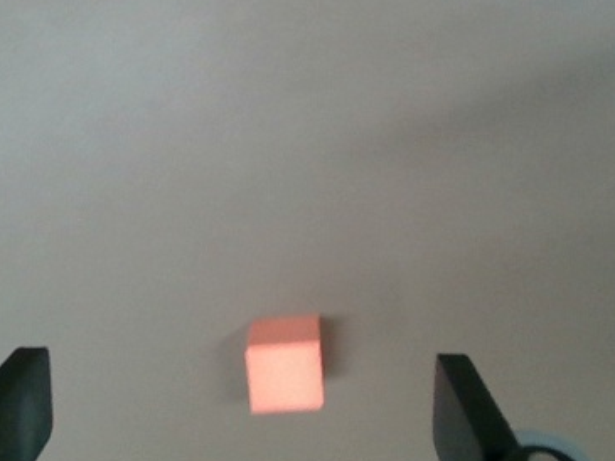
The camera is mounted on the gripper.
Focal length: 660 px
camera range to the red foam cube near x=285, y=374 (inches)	22
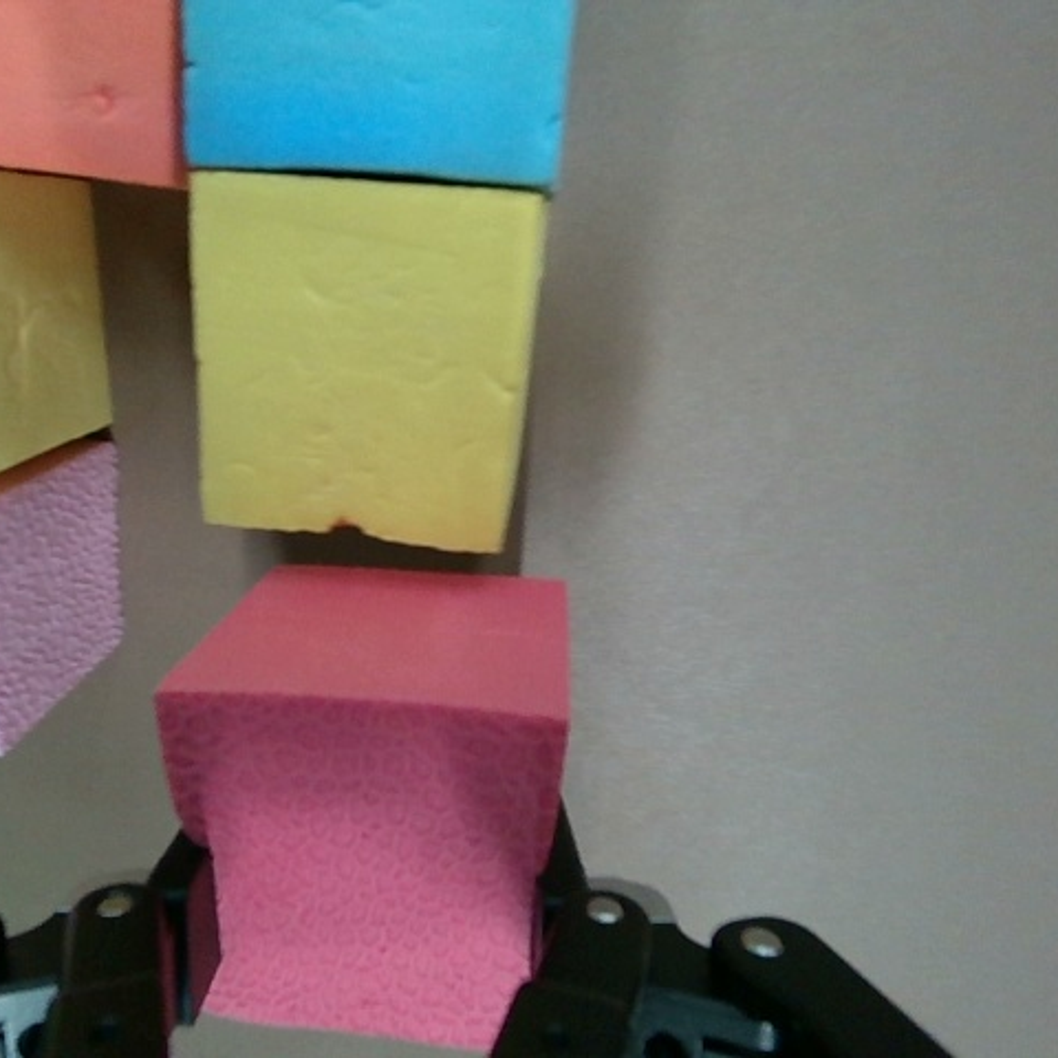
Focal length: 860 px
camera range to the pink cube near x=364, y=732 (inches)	5
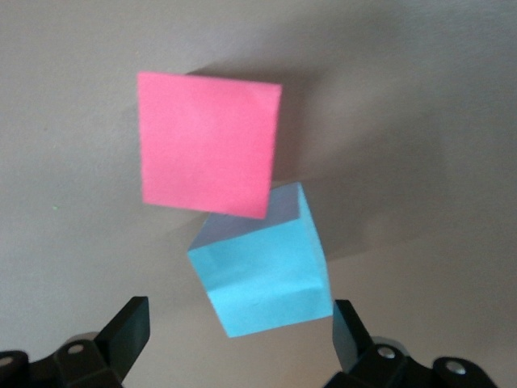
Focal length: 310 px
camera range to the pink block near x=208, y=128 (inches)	5
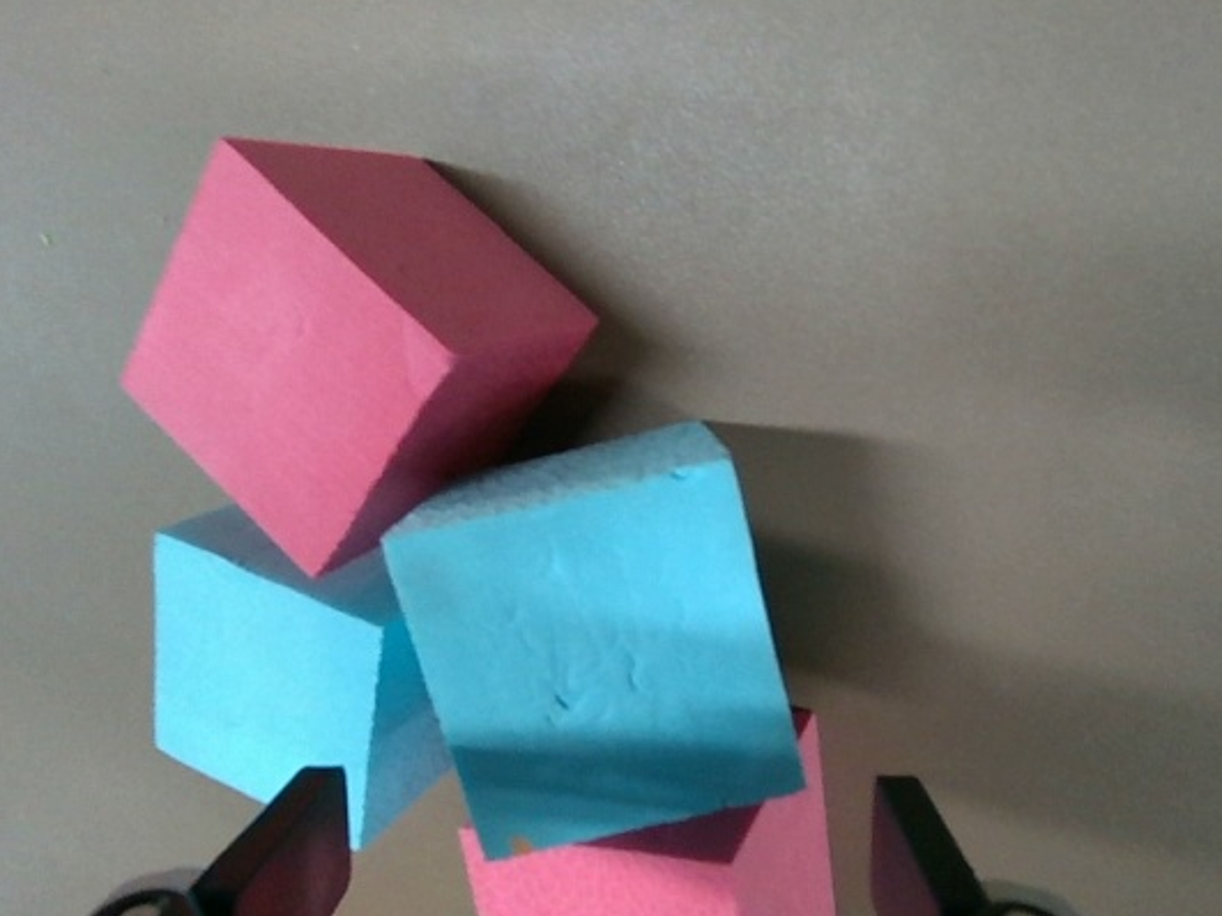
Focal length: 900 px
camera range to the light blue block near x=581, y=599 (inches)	6
